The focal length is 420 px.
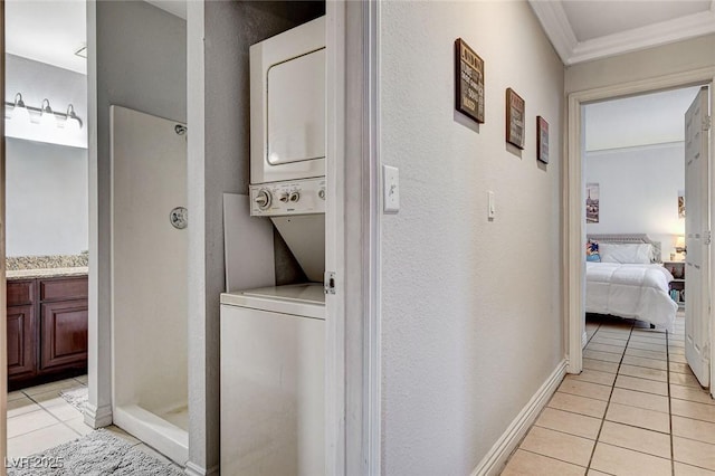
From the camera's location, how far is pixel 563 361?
3.15 m

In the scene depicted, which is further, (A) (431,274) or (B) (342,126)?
(A) (431,274)

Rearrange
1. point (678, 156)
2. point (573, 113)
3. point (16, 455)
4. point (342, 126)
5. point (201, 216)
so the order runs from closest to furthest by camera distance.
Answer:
point (342, 126), point (201, 216), point (16, 455), point (573, 113), point (678, 156)

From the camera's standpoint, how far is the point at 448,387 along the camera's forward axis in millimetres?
1458

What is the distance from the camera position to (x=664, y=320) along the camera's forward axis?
174 inches

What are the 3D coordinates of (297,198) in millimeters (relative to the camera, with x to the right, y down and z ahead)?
(-225, -149, 1577)

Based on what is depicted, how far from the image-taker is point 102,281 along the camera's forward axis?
92.3 inches

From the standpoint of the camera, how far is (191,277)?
1.72 metres

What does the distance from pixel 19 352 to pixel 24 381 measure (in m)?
0.21

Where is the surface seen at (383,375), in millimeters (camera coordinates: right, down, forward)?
(71, 374, 1137)

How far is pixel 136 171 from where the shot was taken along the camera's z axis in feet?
7.97

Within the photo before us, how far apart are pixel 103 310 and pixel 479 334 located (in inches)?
79.6

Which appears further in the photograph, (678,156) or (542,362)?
(678,156)

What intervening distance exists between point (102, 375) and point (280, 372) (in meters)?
1.54

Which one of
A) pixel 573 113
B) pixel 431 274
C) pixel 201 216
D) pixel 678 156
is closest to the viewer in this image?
pixel 431 274

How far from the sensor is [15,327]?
2861 mm

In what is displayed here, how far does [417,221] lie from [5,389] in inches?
42.5

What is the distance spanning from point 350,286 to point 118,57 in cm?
225

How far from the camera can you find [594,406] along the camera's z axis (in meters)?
2.60

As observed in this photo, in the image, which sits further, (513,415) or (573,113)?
(573,113)

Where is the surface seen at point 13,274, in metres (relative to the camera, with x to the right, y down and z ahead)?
(-2.40, 0.25, 2.93)

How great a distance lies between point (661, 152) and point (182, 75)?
281 inches

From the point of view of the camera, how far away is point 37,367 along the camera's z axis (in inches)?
116
